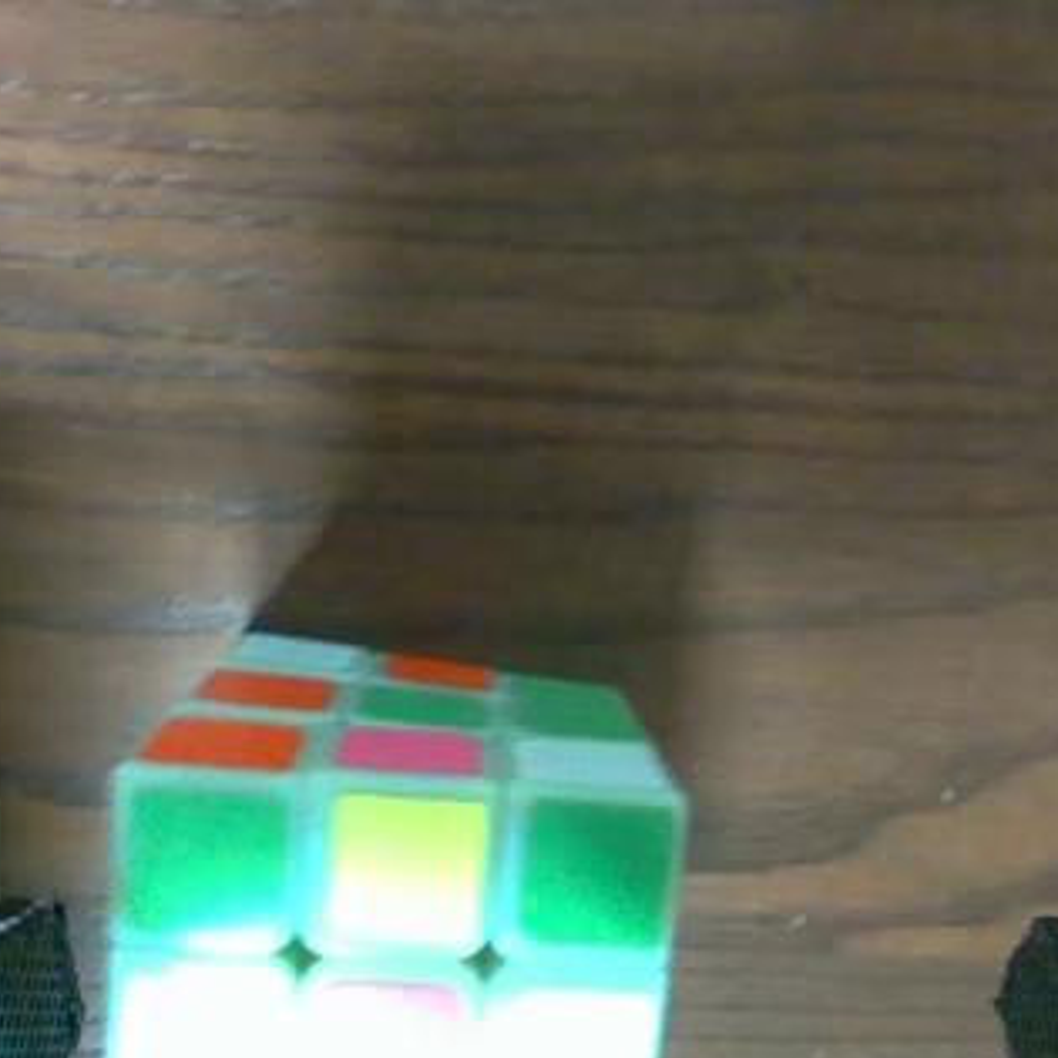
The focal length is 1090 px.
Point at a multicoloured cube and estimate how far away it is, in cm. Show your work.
Pixel: (398, 817)
Opposite edges: (117, 920), (671, 927)
Span in pixels = sqrt((671 - 117)^2 + (927 - 920)^2) = 554 px
Actual span: about 5.4 cm
Distance = focal length * actual span / span in pixels = 1090 * 5.4 / 554 = 10.6 cm
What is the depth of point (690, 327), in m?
0.155
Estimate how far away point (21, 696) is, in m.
0.156
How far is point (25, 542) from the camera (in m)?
0.152
